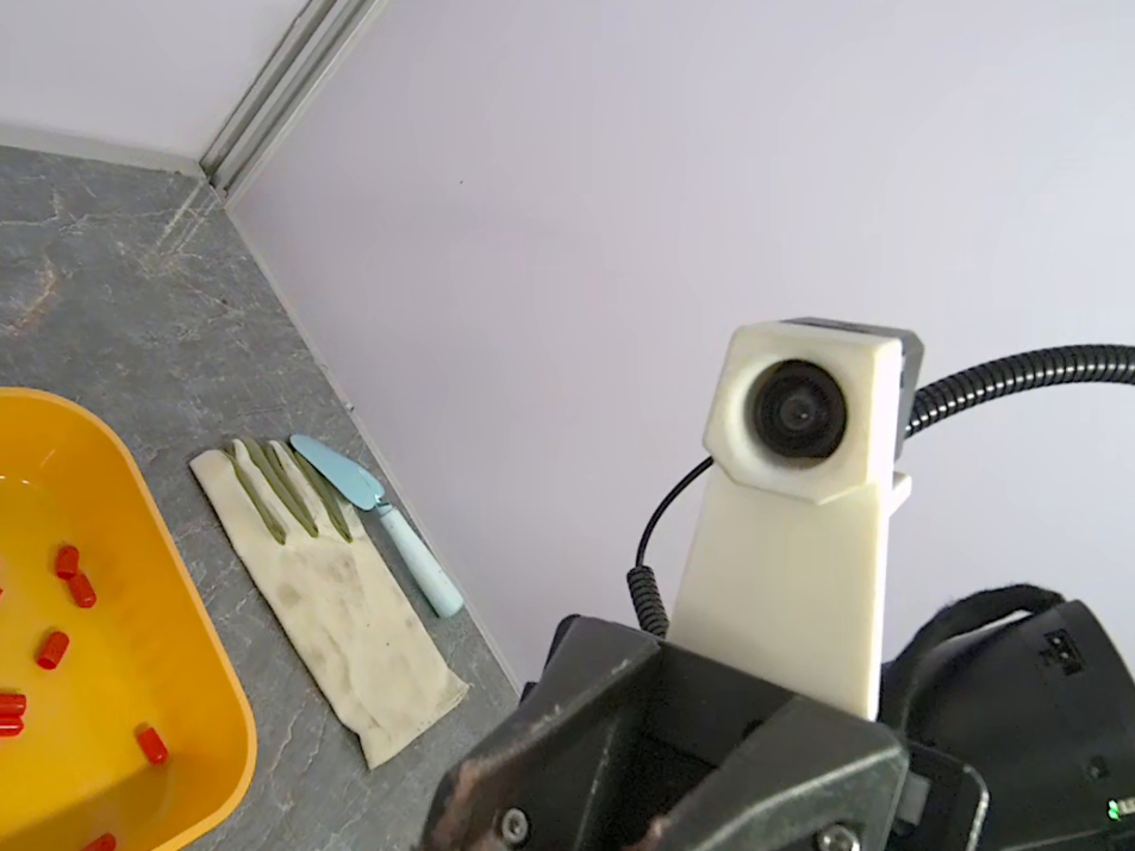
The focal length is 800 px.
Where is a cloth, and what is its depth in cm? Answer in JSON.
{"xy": [387, 683], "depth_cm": 61.5}
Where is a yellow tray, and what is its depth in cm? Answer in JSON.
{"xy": [14, 470], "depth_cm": 46.8}
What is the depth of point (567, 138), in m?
0.677
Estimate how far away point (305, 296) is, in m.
0.801
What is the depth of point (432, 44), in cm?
71.1
